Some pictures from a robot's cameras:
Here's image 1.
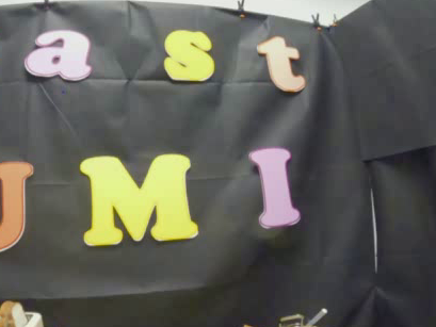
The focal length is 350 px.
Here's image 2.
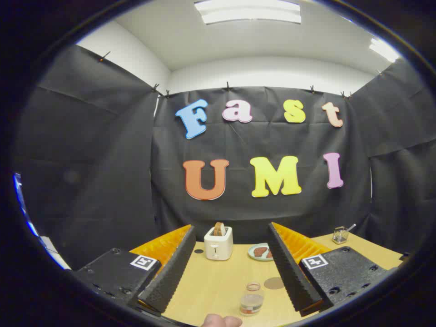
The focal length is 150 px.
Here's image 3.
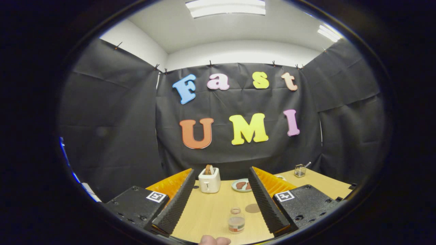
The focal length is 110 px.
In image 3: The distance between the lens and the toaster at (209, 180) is 0.63 m.
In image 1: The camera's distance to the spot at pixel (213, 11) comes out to 1.38 m.
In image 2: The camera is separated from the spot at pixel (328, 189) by 0.83 m.
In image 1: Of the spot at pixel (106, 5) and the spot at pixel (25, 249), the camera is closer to the spot at pixel (25, 249).
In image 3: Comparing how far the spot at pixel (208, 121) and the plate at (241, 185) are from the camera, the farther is the spot at pixel (208, 121).
